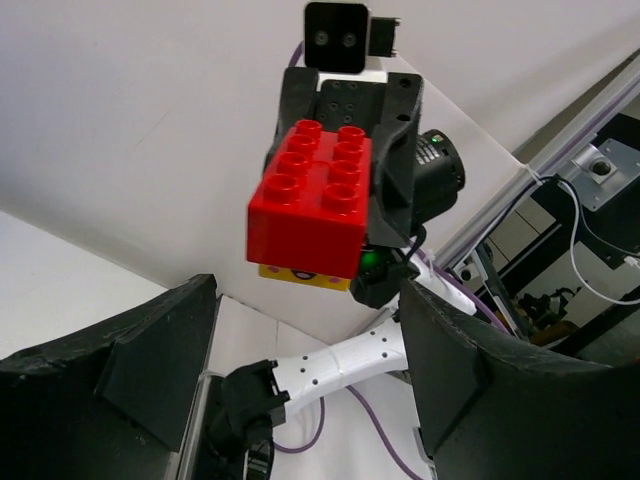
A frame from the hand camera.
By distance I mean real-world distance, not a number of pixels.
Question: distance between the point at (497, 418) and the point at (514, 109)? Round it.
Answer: 67 centimetres

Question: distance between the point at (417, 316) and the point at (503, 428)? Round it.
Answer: 6 centimetres

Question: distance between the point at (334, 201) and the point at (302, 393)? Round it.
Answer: 43 centimetres

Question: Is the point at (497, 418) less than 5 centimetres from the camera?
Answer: no

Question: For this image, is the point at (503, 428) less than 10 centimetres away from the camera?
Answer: yes

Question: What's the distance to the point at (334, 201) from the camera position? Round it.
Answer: 10 centimetres

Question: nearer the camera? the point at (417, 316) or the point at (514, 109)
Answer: the point at (417, 316)

